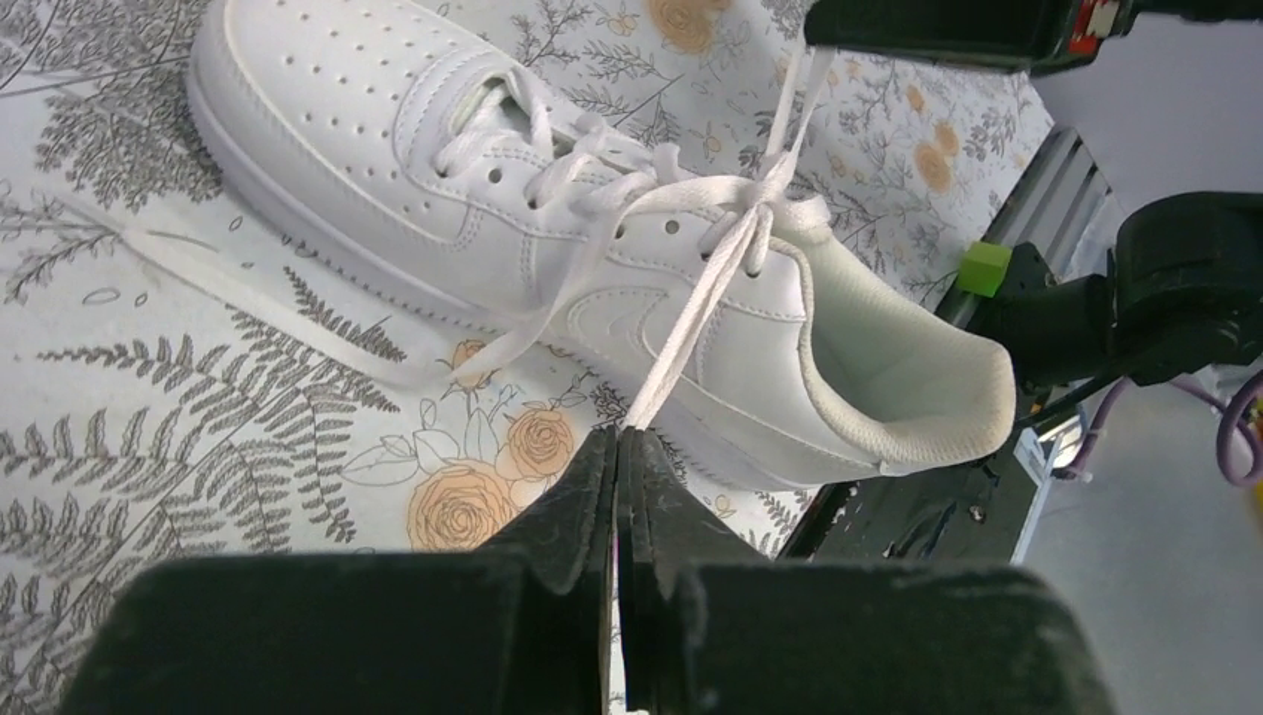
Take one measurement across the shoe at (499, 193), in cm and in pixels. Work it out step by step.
Actual size ≈ 28.3 cm
Endpoints: (192, 61), (1012, 414)
Size in pixels = √((1012 − 192)² + (414 − 61)²) = 893 px
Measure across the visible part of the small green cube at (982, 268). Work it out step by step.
Actual size ≈ 3.4 cm
Endpoints: (975, 292), (991, 244)
Size in pixels = √((991 − 975)² + (292 − 244)²) = 51 px
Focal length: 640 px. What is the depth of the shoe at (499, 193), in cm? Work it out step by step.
Depth = focal length × actual size ÷ size in pixels = 640 × 28.3 ÷ 893 = 20.3 cm
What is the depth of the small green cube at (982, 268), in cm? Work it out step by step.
Depth = focal length × actual size ÷ size in pixels = 640 × 3.4 ÷ 51 = 42.7 cm
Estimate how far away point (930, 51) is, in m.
0.23
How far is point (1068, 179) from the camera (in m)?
0.57
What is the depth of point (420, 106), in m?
0.20
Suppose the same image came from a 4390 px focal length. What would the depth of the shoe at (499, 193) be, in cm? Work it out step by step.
Depth = focal length × actual size ÷ size in pixels = 4390 × 28.3 ÷ 893 = 139.1 cm
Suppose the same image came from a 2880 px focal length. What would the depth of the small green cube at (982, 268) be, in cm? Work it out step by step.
Depth = focal length × actual size ÷ size in pixels = 2880 × 3.4 ÷ 51 = 192.0 cm
